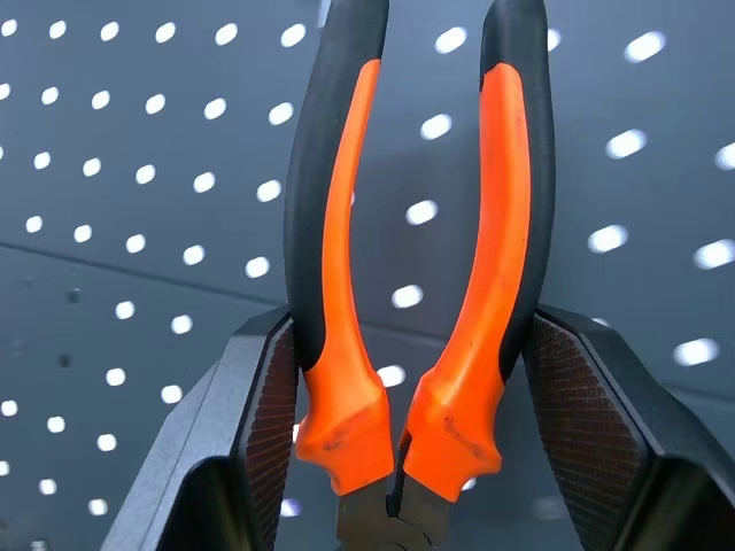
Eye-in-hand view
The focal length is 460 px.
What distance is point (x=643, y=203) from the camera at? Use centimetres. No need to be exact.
~12 centimetres.

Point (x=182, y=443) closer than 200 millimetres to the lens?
Yes.

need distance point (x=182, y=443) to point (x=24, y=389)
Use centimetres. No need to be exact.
~15 centimetres.

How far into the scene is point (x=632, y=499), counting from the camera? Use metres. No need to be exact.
~0.06 metres.

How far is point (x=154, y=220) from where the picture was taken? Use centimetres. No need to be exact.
~16 centimetres.

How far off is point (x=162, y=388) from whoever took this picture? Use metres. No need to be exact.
~0.15 metres.

